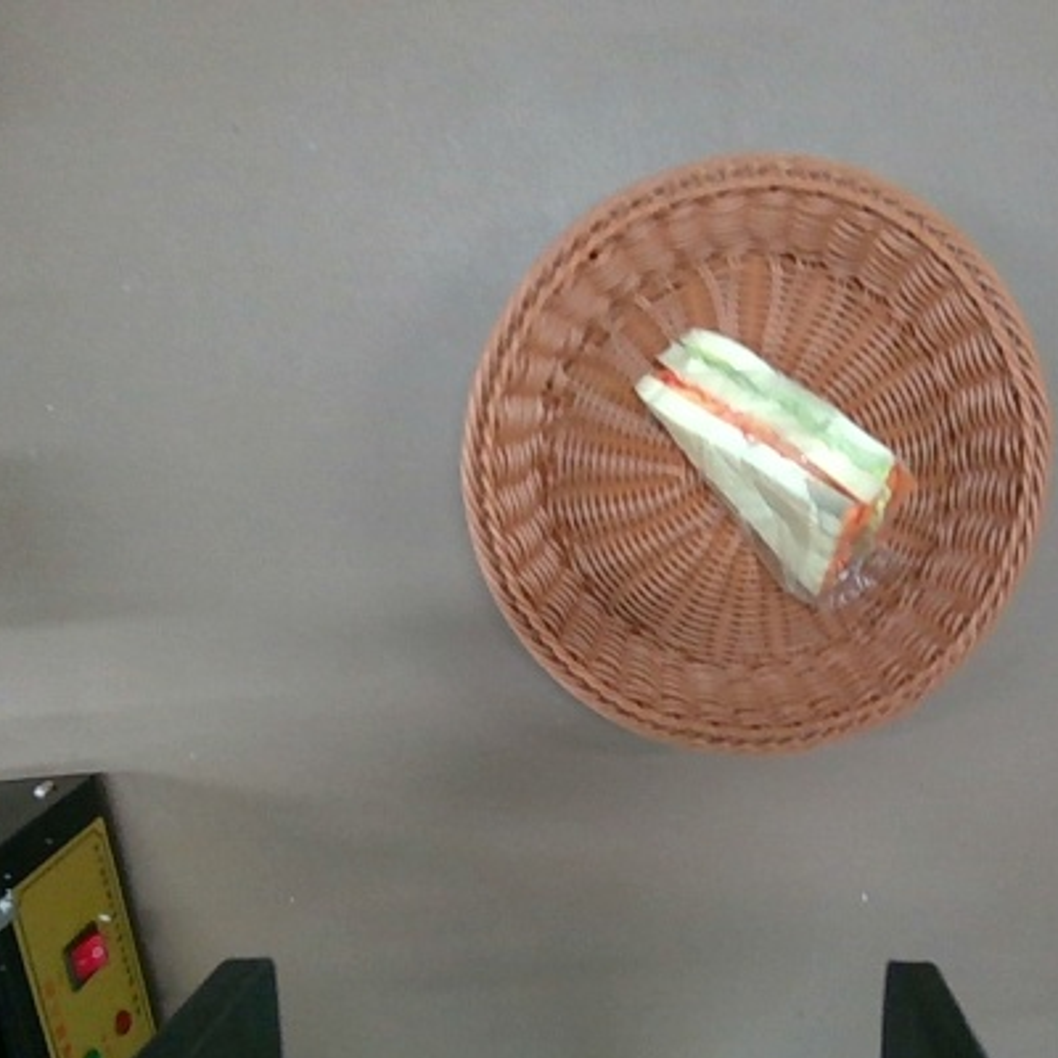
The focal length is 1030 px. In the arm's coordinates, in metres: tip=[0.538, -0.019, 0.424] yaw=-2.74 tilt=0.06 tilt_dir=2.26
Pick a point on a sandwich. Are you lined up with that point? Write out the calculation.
Sandwich: pixel (771, 456)
Going straight down, the gripper lands at: (625, 576)
Offset right in the image ~ 0.068 m
Offset up in the image ~ 0.068 m
Image right, in the arm's axes = (cos(yaw), sin(yaw)) = (cos(-2.74), sin(-2.74)) = (-0.920, -0.391)
Image up, in the arm's axes = (-sin(yaw), cos(yaw)) = (0.391, -0.920)
Move = offset right * image right + offset up * image up = 0.068 * (-0.920, -0.391) + 0.068 * (0.391, -0.920) = (-0.036, -0.089) m
Goal = tip + move = (0.538, -0.019) + (-0.036, -0.089) = (0.502, -0.108) m
Distance to move = sqrt((-0.036)**2 + (-0.089)**2) = 0.096 m
Lined up (within 0.02 m)? 0.096 >= 0.02, so no
